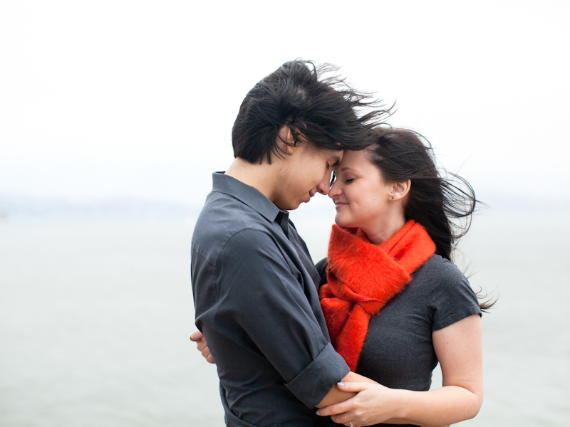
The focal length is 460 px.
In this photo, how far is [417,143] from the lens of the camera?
1.64 meters

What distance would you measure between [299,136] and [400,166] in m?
0.43

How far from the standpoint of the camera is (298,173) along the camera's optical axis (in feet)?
4.60

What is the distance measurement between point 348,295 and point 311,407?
0.47 m

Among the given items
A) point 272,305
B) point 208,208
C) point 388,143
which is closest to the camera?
point 272,305

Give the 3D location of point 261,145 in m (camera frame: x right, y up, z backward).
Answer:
(-0.07, 0.20, -1.34)

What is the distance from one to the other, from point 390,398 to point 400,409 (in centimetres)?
6

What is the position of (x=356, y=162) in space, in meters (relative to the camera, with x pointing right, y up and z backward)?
(0.25, 0.18, -1.58)

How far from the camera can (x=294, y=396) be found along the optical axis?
1264 millimetres

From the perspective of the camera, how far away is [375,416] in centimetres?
122

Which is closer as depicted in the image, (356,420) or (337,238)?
(356,420)

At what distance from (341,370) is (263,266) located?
0.33 meters

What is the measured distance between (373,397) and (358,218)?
63 centimetres

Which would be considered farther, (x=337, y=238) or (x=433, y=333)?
(x=337, y=238)

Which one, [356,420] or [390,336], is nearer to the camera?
[356,420]

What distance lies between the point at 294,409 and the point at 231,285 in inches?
17.1

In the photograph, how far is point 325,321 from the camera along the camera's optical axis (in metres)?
1.48

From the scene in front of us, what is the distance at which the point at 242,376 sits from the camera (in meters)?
1.27

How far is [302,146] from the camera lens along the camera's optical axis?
54.2 inches

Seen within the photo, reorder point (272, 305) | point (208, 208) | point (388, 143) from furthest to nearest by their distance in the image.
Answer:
point (388, 143) > point (208, 208) > point (272, 305)

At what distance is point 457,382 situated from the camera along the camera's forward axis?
139 cm

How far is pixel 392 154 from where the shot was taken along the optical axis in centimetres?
159

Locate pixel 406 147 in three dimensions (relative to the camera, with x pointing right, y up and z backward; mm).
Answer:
(423, 229, -1598)
